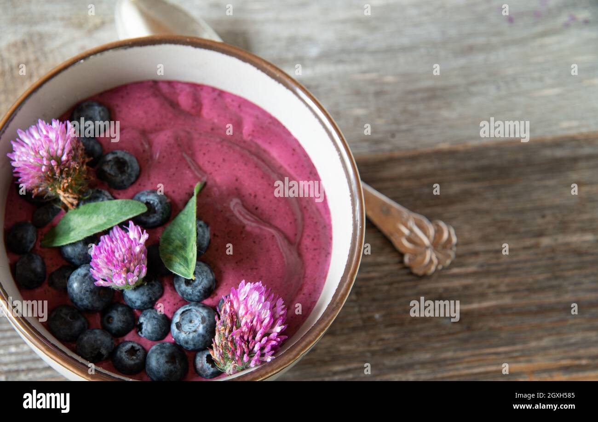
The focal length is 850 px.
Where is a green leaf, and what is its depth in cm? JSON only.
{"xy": [91, 220], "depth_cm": 27.9}
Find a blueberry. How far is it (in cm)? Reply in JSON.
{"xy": [193, 326], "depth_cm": 27.8}
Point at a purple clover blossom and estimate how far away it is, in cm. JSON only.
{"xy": [247, 328], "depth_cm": 27.0}
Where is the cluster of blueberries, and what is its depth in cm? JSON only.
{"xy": [138, 297], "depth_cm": 28.0}
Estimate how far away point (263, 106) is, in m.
0.31
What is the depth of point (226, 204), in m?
0.30
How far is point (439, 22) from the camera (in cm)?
38.6
